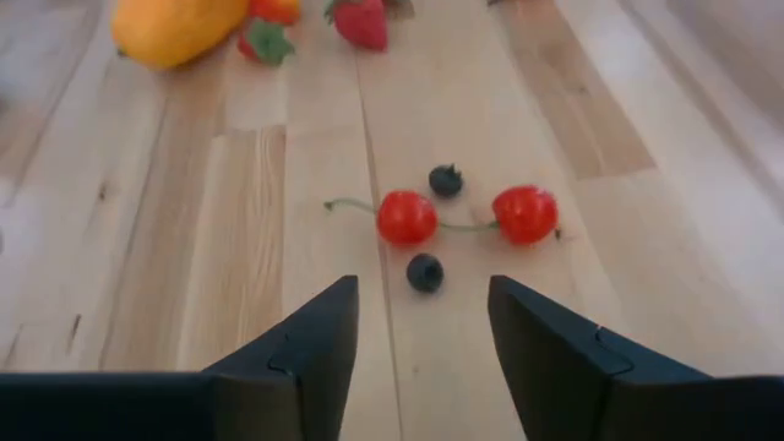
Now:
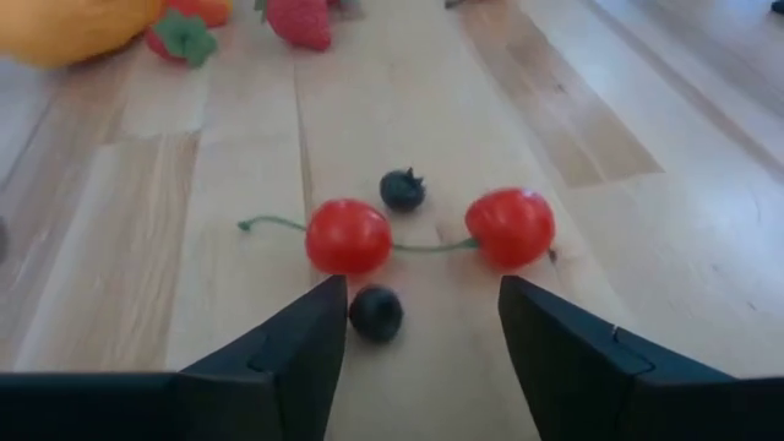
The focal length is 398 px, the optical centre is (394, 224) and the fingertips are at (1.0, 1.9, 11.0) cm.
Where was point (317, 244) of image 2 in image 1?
[384, 224]
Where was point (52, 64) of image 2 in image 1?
[163, 67]
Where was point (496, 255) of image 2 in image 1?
[512, 236]
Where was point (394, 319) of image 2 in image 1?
[437, 277]
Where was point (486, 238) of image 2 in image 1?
[506, 223]
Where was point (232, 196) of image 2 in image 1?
[317, 180]
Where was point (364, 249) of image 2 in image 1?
[417, 228]
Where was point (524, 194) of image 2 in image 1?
[537, 191]
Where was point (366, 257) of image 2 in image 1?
[419, 234]
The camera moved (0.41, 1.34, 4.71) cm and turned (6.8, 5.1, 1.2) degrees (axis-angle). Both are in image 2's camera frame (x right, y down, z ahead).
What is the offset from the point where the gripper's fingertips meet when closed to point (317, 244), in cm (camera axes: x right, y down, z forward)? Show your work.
Same point in image 1: (384, 224)
Lens distortion: small
With the camera's turn undone = (384, 224) rotated by (-6.8, -5.1, -1.2) degrees = (349, 272)
Disparity in x = 349 − 317 = 32 px
Pixels from centre = 349 − 394 = -45 px
Depth = (focal length × move right − pixels from centre × move ahead) ÷ disparity = (398 × 0.41 − (-45) × 4.71) ÷ 32 = (163.18 − (-211.95)) ÷ 32 = 375.13 ÷ 32 = 11.7 cm
Right of the camera = (x − centre x) × depth ÷ focal length = (317 − 394) × 11.7 ÷ 398 = -2.3 cm
Down from the camera = (y − centre y) × depth ÷ focal length = (244 − 224) × 11.7 ÷ 398 = 0.6 cm
From the fingertips = (right, down, depth) − fingertips = (-2.3, 0.6, 11.7) − (1.0, 1.9, 11.0) = (-3.3, -1.3, 0.7) cm
Would the fingertips close on that exact spot? maybe
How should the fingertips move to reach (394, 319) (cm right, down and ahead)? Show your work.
Same point in image 1: (437, 277)
Lens distortion: small
With the camera's turn undone = (437, 277) rotated by (-6.8, -5.1, -1.2) degrees = (404, 325)
Disparity in x = 404 − 394 = 10 px
Pixels from centre = 404 − 394 = 10 px
Depth = (focal length × move right − pixels from centre × move ahead) ÷ disparity = (398 × 0.41 − 10 × 4.71) ÷ 10 = (163.18 − 47.1) ÷ 10 = 116.08 ÷ 10 = 11.6 cm
Right of the camera = (x − centre x) × depth ÷ focal length = (394 − 394) × 11.6 ÷ 398 = 0.0 cm
Down from the camera = (y − centre y) × depth ÷ focal length = (319 − 224) × 11.6 ÷ 398 = 2.8 cm
From the fingertips = (right, down, depth) − fingertips = (0.0, 2.8, 11.6) − (1.0, 1.9, 11.0) = (-1.0, 0.9, 0.6) cm
Would the fingertips close on that exact spot? maybe
